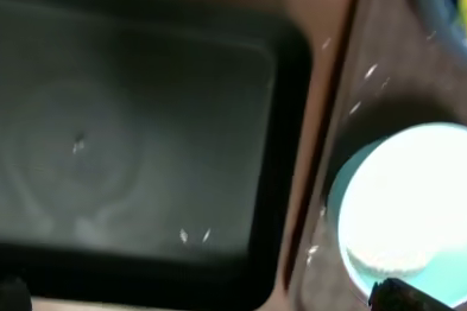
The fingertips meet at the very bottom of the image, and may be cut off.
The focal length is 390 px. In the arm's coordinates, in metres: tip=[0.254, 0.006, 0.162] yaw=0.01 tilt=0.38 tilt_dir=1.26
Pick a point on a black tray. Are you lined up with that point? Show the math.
Black tray: at (80, 151)
Going straight down, the gripper lands at: (167, 188)
Offset right in the picture ~ -0.057 m
Offset up in the picture ~ 0.026 m
Picture right, in the arm's axes = (cos(yaw), sin(yaw)) = (cos(0.01), sin(0.01)) = (1.000, 0.010)
Picture up, in the arm's axes = (-sin(yaw), cos(yaw)) = (-0.010, 1.000)
Move = offset right * picture right + offset up * picture up = -0.057 * (1.000, 0.010) + 0.026 * (-0.010, 1.000) = (-0.057, 0.025) m
Target = tip + move = (0.254, 0.006) + (-0.057, 0.025) = (0.197, 0.031) m
Length of the move = sqrt((-0.057)**2 + 0.025**2) = 0.062 m
Lined up (within 0.02 m)? 0.062 >= 0.02, so no
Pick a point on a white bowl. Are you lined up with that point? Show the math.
White bowl: at (429, 215)
Going straight down, the gripper lands at: (167, 188)
Offset right in the picture ~ 0.197 m
Offset up in the picture ~ -0.023 m
Picture right, in the arm's axes = (cos(yaw), sin(yaw)) = (cos(0.01), sin(0.01)) = (1.000, 0.010)
Picture up, in the arm's axes = (-sin(yaw), cos(yaw)) = (-0.010, 1.000)
Move = offset right * picture right + offset up * picture up = 0.197 * (1.000, 0.010) + (-0.023) * (-0.010, 1.000) = (0.197, -0.021) m
Target = tip + move = (0.254, 0.006) + (0.197, -0.021) = (0.451, -0.015) m
Length of the move = sqrt(0.197**2 + (-0.021)**2) = 0.198 m
Lined up (within 0.02 m)? 0.198 >= 0.02, so no
